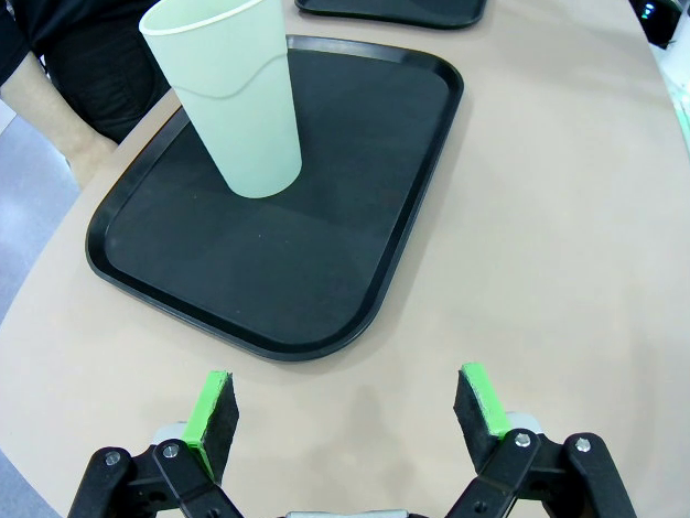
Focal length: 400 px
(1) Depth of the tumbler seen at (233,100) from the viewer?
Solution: 224 mm
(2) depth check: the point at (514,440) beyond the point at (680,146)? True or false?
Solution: False
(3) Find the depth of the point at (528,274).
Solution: 263 mm
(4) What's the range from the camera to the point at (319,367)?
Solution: 245 mm
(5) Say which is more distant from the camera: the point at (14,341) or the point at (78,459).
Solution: The point at (14,341)
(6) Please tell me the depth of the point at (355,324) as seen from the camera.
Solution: 247 mm
